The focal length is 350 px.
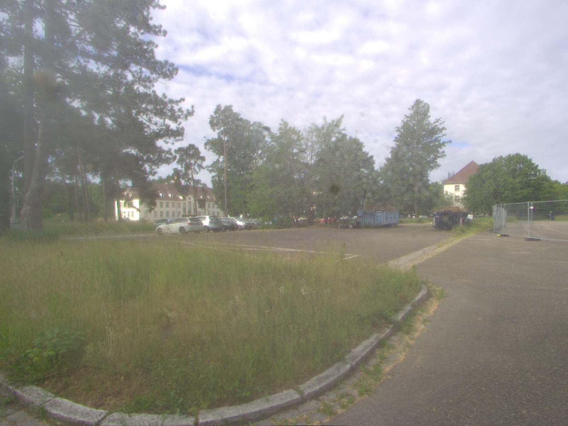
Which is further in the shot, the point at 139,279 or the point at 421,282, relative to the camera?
the point at 421,282

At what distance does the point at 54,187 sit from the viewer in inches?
3240

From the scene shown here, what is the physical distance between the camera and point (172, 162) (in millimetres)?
23324

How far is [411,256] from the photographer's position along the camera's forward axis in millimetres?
13092

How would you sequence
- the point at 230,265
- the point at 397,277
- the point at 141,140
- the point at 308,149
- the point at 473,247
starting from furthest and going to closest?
the point at 308,149
the point at 141,140
the point at 473,247
the point at 397,277
the point at 230,265

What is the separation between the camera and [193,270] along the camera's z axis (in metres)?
6.76

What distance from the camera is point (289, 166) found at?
122ft

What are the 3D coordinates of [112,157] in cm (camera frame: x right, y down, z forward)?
(-1007, -315, 2133)

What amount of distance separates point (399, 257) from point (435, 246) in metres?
5.32

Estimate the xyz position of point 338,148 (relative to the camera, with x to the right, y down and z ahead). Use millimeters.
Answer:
(5043, -5695, 32139)

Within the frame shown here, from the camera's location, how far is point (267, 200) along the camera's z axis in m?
38.4

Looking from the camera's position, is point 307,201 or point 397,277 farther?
point 307,201

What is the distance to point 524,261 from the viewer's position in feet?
34.3

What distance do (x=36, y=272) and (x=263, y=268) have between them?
347 centimetres

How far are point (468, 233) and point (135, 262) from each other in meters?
24.7

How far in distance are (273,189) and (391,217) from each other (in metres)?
12.5

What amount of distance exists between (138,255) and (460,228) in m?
24.9

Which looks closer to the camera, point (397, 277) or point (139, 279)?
point (139, 279)

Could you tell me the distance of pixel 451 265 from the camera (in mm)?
10027

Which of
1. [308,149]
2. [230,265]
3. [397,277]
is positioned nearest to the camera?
[230,265]

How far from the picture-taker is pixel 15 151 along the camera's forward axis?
43.3 metres

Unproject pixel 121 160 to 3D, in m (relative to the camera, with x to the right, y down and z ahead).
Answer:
(-9.89, -3.07, 22.05)

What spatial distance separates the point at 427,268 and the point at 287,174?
85.8 ft
